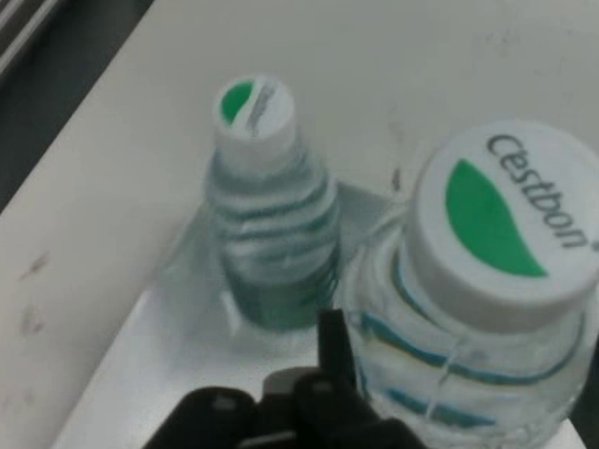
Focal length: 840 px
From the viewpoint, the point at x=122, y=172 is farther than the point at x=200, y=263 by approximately 8.5 cm.
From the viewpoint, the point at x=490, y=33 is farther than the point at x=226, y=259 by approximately 18.4 cm.
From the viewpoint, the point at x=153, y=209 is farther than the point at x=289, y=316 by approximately 10.3 cm.
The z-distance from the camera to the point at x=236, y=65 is 55.2 cm.
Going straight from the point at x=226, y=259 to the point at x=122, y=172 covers 18.0 cm.
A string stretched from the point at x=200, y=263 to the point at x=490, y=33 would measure 25.6 cm.
